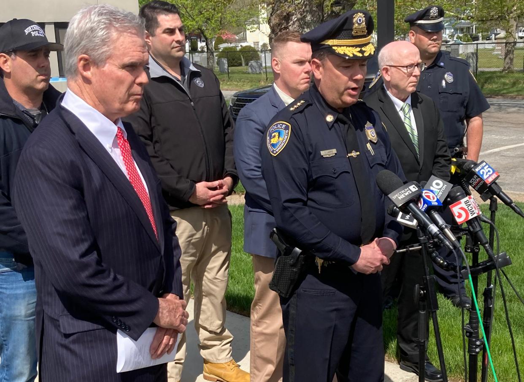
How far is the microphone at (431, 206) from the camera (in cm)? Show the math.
Edge pixels: (436, 176), (444, 245)
Real size parallel to the image plane ~ 27.7 cm
Apparent size = sqrt((444 - 436)**2 + (245 - 176)**2) = 69 px
Focal length ~ 640 px
Distance from the camera = focal length * real size / apparent size = 640 * 27.7 / 69 = 256.9 cm
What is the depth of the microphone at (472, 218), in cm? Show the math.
Edge pixels: (457, 186), (489, 258)
Real size parallel to the image plane ~ 32.3 cm
Apparent size = sqrt((489 - 457)**2 + (258 - 186)**2) = 79 px
Distance from the camera = focal length * real size / apparent size = 640 * 32.3 / 79 = 261.7 cm
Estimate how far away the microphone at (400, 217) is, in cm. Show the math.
Edge pixels: (387, 209), (417, 225)
Real size parallel to the image plane ~ 14.4 cm
Apparent size = sqrt((417 - 387)**2 + (225 - 209)**2) = 34 px
Distance from the camera = focal length * real size / apparent size = 640 * 14.4 / 34 = 271.1 cm
